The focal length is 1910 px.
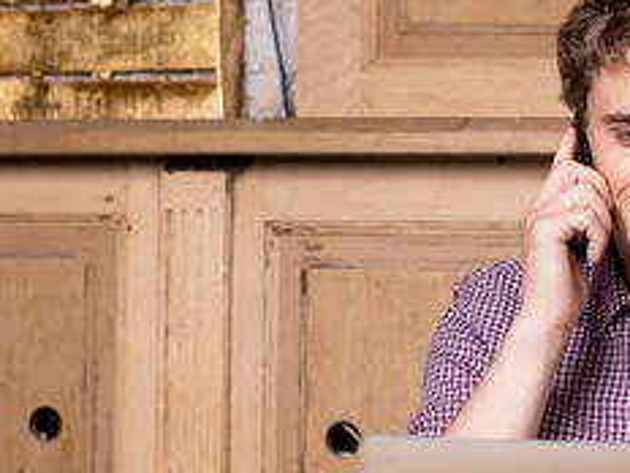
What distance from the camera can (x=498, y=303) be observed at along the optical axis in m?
2.33

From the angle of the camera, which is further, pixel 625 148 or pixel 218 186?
pixel 218 186

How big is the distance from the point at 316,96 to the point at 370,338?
1.27 feet

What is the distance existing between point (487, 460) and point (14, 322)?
146 centimetres

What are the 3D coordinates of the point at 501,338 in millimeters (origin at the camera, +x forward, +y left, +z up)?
(2307, -225, -123)

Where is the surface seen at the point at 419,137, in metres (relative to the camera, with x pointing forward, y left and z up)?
(2.64, -0.14, 0.14)

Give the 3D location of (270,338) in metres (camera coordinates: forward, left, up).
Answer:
(2.72, 0.06, -0.14)

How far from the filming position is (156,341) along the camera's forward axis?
2.75 m

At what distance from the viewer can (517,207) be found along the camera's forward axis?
2.66 metres

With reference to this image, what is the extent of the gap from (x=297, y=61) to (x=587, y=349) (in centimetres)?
86

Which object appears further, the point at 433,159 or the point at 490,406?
the point at 433,159

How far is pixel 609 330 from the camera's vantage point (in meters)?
2.25

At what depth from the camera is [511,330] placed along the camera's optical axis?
2.09m

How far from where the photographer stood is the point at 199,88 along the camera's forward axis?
294 centimetres

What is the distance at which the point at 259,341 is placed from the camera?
2.73 meters

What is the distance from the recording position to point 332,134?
2.66m

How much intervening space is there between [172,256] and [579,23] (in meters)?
0.75

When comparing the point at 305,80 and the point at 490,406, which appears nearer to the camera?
the point at 490,406

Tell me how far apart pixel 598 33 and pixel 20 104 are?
110cm

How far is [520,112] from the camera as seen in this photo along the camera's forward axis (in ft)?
9.08

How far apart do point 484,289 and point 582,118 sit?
25cm
